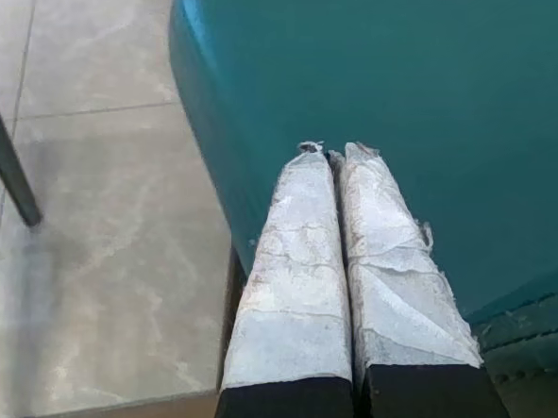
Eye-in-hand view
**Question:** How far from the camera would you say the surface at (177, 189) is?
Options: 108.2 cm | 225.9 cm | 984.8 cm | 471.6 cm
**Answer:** 108.2 cm

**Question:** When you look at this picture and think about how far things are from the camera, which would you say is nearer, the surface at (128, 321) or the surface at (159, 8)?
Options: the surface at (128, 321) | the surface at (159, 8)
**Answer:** the surface at (128, 321)

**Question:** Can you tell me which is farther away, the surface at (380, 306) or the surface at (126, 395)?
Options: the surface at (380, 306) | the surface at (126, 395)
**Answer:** the surface at (126, 395)

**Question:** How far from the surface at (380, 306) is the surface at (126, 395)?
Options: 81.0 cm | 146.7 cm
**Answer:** 81.0 cm

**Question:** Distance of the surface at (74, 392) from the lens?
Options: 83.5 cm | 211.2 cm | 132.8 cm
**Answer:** 83.5 cm

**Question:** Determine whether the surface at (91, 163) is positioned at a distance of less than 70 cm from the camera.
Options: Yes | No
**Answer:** No

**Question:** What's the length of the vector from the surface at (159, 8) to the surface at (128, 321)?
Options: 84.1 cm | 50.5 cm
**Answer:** 84.1 cm

